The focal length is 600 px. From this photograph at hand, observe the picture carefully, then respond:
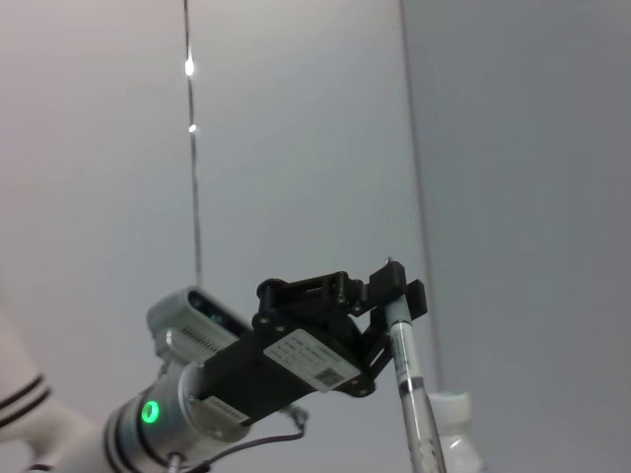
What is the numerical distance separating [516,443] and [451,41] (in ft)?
1.851

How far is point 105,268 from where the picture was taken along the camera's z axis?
80.4 cm

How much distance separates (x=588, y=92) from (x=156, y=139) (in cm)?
56.8

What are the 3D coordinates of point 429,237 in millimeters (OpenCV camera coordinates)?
(169, 0, 941)

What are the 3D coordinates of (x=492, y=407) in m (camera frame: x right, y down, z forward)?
(0.228, 0.228, 0.808)

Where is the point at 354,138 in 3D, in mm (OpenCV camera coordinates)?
(51, -159, 951)

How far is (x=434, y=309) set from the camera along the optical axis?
931mm

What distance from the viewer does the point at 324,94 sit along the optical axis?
949mm

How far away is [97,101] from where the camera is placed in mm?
847

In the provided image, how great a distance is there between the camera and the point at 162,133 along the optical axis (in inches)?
34.18

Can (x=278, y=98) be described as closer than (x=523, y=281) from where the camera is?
No

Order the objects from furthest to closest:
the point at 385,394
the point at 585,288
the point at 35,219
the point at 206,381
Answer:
the point at 385,394, the point at 35,219, the point at 585,288, the point at 206,381

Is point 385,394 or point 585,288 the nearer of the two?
point 585,288

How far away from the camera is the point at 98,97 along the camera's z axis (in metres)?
0.849

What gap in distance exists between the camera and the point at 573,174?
68.3 centimetres

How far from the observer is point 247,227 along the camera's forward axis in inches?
34.80

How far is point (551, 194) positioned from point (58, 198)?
62.7 centimetres

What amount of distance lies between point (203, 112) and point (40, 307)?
35.4 centimetres

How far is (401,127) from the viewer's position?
3.205ft

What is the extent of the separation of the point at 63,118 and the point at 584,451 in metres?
0.775

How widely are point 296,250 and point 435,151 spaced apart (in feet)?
0.866

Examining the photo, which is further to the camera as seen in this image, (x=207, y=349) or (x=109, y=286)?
(x=109, y=286)

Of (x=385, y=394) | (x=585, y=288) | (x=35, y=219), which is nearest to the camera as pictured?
(x=585, y=288)
